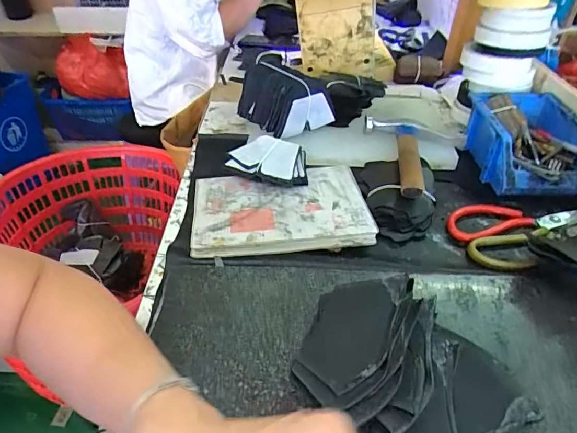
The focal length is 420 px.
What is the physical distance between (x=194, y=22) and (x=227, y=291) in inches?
32.31

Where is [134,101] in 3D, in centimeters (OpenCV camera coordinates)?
(-46.4, -34.5, 123.9)

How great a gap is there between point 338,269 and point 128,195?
87.7 cm

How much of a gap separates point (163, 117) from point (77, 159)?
0.252 metres

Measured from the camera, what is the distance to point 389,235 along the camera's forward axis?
19.00 inches

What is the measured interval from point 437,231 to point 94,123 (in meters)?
1.757

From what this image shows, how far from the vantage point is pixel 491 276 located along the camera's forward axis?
16.58 inches

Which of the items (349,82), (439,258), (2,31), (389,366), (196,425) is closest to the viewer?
(196,425)

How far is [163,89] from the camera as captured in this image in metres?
1.081

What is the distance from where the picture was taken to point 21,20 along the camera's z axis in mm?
1902

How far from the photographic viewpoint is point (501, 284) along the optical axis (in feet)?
1.358

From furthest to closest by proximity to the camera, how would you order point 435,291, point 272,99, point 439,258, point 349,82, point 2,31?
point 2,31
point 349,82
point 272,99
point 439,258
point 435,291

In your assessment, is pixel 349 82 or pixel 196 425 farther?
pixel 349 82

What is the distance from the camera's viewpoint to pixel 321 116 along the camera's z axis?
59.9 centimetres

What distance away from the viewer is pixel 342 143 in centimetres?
60.3

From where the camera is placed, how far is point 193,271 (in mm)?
424

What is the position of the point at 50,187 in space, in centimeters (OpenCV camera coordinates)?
(-60.4, -7.4, 104.1)

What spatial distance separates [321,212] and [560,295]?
0.245 m

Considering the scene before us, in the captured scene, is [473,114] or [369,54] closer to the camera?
[473,114]

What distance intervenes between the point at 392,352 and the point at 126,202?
1006 mm

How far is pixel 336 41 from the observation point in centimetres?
72.7

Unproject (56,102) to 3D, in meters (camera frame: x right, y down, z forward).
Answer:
(-1.031, -0.505, 1.824)

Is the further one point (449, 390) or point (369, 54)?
point (369, 54)
